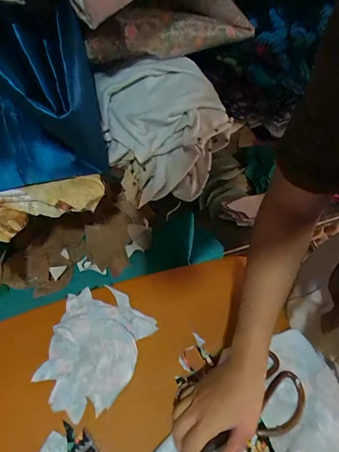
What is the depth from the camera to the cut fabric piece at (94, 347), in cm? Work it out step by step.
Edges: (121, 292), (56, 412)
Physical size parallel to the image plane ~ 20.7 cm
Size in pixels = sqrt((121 - 56)**2 + (412 - 292)**2) = 136 px
Focal length ~ 320 px
Depth = focal length * physical size / size in pixels = 320 * 20.7 / 136 = 48.7 cm
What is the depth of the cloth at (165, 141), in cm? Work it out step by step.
Edges: (142, 60), (142, 207)
Physical size parallel to the image plane ~ 22.6 cm
Size in pixels = 207 - 60 = 147 px
Depth = focal length * physical size / size in pixels = 320 * 22.6 / 147 = 49.2 cm
